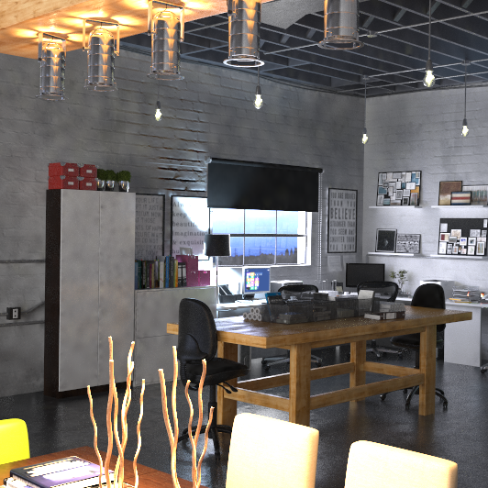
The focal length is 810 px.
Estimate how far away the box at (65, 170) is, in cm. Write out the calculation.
Edges: (48, 169), (79, 169)
Real size ≈ 30.7 cm
Apparent size = 79 - 48 = 31 px
Depth = focal length × real size / apparent size = 810 × 30.7 / 31 = 802.2 cm
